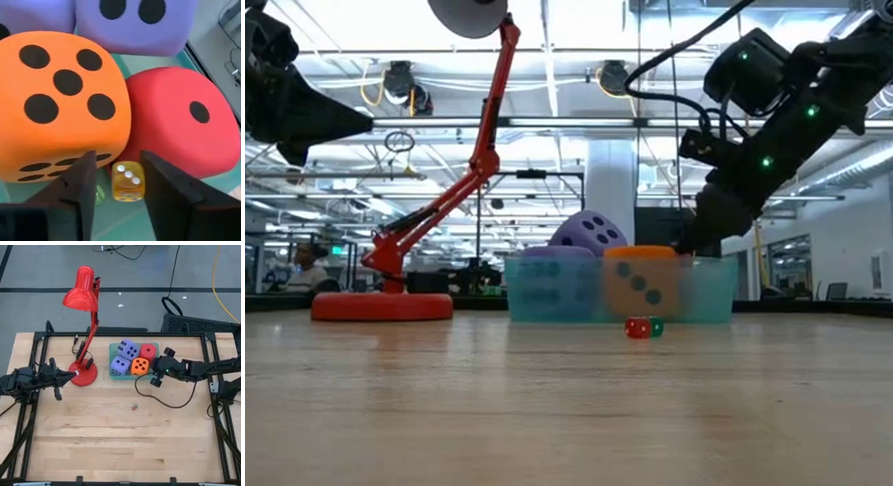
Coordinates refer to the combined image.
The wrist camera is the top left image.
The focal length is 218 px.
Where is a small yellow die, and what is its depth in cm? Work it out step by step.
Position in the image: (126, 181)
Endpoints: (128, 160), (128, 202)
Apparent span = 202 - 160 = 42 px
True span: about 2.0 cm
Depth = focal length * true span / apparent span = 218 * 2.0 / 42 = 10.4 cm
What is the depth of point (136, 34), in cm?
13.5
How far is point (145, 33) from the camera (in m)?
0.135
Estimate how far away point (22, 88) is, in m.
0.101
